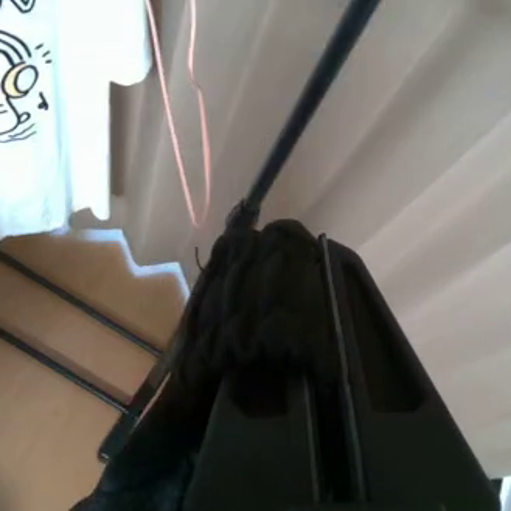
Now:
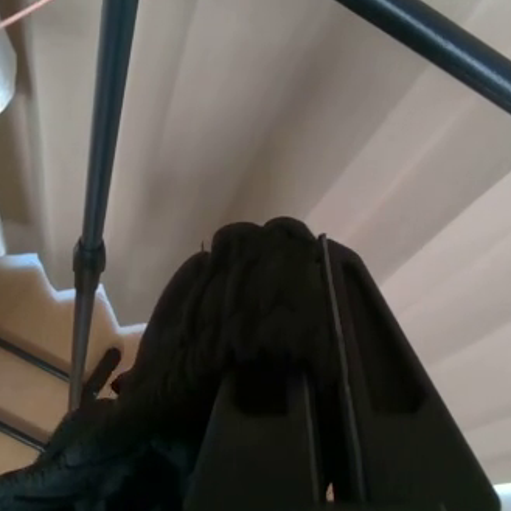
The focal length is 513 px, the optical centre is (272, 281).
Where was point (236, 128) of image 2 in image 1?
[356, 109]
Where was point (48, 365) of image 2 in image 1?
[131, 334]
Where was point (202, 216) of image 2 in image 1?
[303, 193]
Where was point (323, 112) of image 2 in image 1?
[445, 95]
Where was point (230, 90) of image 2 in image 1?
[358, 74]
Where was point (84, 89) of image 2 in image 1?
[214, 71]
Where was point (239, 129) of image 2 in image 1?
[359, 110]
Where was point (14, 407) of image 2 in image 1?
[102, 370]
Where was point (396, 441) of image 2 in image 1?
on the gripper
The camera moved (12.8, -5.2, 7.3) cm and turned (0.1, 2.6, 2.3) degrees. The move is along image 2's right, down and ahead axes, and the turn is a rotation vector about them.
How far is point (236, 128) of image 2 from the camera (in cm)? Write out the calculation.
Same point in image 1: (356, 109)
Lens distortion: small
With the camera's turn undone = (356, 109) rotated by (-0.1, -2.6, -2.3) degrees = (325, 108)
Parallax in x = 325 - 236 = 89 px
Pixels from centre = 325 - 272 = 53 px
Depth = (focal length · move right - pixels from centre · move ahead) / parallax = (513 · 12.8 - 53 · 7.3) / 89 = (6566.4 - 386.9) / 89 = 6179.5 / 89 = 69.4 cm
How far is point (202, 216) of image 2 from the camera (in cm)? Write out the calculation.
Same point in image 1: (303, 193)
Lens distortion: small
With the camera's turn undone = (303, 193) rotated by (-0.1, -2.6, -2.3) degrees = (276, 193)
Parallax in x = 276 - 202 = 74 px
Pixels from centre = 276 - 272 = 4 px
Depth = (focal length · move right - pixels from centre · move ahead) / parallax = (513 · 12.8 - 4 · 7.3) / 74 = (6566.4 - 29.2) / 74 = 6537.2 / 74 = 88.3 cm
